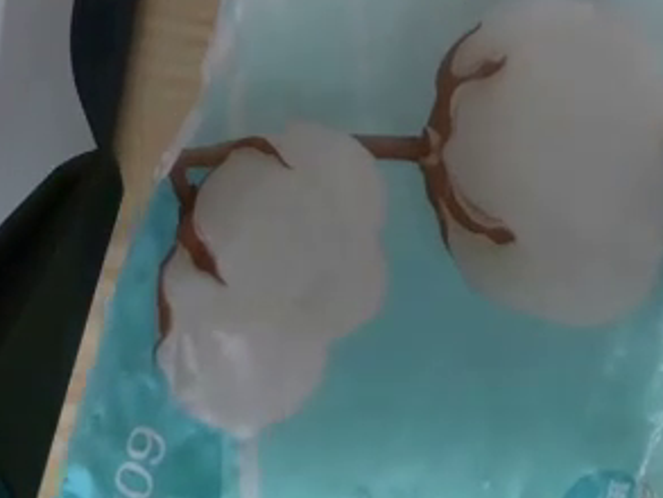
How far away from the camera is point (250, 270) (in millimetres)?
117

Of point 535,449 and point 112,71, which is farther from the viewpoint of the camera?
point 112,71

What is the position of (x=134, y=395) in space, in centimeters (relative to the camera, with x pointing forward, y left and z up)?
(12.1, 3.2, -2.3)

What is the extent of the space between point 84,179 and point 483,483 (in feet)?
0.240

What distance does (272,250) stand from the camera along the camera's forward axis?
0.116 metres

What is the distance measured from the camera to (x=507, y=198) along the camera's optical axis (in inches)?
4.39

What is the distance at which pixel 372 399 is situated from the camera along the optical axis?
4.43 inches

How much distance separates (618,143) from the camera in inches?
4.40

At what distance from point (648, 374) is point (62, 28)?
0.121 m

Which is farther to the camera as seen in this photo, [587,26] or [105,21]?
[105,21]

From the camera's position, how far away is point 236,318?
0.117 meters

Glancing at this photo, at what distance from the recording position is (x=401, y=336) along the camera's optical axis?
112mm

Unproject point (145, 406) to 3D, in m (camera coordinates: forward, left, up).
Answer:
(0.120, 0.030, -0.025)

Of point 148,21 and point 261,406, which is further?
point 148,21

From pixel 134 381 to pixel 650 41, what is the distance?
0.323ft

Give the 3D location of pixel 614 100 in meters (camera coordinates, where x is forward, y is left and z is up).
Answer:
(0.112, -0.044, 0.023)

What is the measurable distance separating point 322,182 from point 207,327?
29 mm

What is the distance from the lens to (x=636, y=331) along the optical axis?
11.1cm

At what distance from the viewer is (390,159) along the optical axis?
0.114 m

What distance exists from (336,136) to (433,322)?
3.2 centimetres

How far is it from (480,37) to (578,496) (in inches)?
2.77
